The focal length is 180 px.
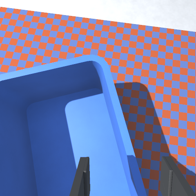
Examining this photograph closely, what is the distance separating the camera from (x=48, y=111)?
245 millimetres

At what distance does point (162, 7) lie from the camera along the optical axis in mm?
1386

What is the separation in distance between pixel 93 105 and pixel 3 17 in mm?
207

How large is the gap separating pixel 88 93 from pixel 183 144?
0.143 metres

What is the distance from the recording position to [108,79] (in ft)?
0.554

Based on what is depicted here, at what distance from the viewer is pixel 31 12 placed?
29.6cm

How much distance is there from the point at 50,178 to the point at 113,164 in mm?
78

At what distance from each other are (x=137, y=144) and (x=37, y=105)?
0.143m

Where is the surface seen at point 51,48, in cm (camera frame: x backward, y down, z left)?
(-27.6, -7.5, 7.1)

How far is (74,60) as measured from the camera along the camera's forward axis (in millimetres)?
176

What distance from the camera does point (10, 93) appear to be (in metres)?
0.199

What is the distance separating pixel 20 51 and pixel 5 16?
71mm

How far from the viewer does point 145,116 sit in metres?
0.240

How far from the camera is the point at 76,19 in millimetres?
289

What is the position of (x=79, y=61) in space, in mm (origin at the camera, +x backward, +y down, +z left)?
(-175, -35, 18)

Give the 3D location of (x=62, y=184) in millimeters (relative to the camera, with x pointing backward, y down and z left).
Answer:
(-218, 104, 43)

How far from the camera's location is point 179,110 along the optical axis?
24.1cm
